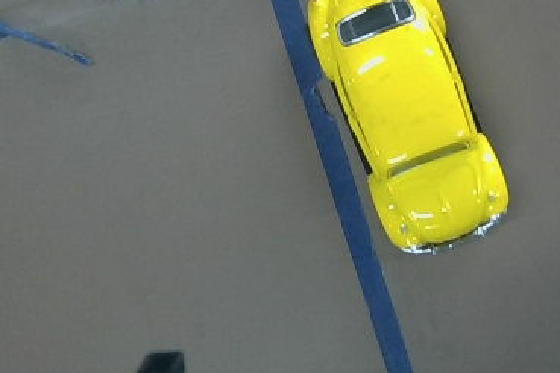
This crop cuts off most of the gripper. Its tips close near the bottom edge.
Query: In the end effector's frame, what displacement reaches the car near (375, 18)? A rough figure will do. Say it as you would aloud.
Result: zero inches left, three inches up, three inches forward
